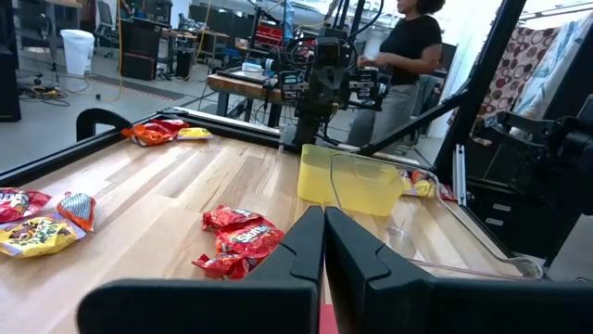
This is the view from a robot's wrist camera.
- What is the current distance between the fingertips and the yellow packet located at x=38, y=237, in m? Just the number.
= 0.331
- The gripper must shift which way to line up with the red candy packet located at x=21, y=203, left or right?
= left
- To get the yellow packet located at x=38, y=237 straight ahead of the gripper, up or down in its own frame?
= down
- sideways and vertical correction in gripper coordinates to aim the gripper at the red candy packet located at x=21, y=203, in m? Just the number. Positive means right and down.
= (-0.320, 0.094)
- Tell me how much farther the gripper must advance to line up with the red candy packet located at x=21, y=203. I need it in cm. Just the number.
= 20.1
